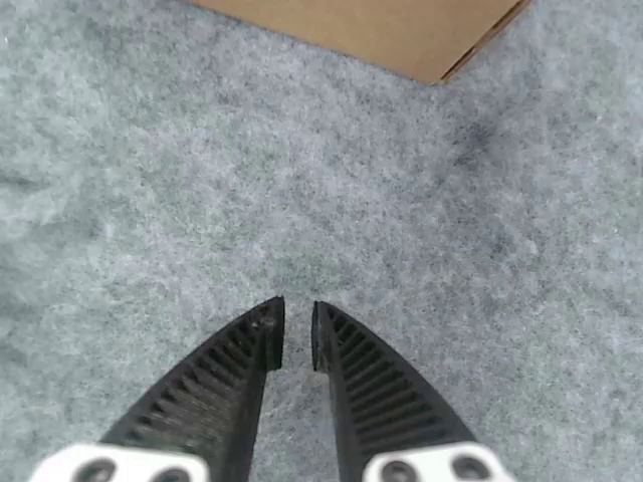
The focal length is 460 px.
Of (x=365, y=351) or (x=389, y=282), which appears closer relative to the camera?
(x=365, y=351)

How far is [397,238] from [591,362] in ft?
0.383

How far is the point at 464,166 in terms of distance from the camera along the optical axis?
0.222 metres

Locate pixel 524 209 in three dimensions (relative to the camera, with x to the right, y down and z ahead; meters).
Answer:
(0.103, -0.013, 0.226)

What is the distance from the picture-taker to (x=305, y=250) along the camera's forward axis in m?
0.205

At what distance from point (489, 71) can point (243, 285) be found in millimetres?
159

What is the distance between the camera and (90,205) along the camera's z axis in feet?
0.608

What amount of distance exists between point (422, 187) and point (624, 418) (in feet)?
0.510

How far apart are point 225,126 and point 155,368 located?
0.106 m

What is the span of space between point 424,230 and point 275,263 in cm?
7.2

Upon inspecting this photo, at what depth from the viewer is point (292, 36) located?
0.205m

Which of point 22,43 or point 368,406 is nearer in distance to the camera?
point 368,406

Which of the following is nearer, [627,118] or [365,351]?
[365,351]

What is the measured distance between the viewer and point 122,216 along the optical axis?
0.189 metres

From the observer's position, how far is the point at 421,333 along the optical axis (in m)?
0.212

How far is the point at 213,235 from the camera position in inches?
7.72

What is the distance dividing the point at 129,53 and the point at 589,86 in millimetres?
225

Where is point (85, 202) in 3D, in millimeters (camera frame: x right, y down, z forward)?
(-93, -13, 184)

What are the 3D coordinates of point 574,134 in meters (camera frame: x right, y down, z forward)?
(0.131, -0.052, 0.234)

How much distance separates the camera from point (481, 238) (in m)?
0.221

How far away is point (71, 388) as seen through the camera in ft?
0.573
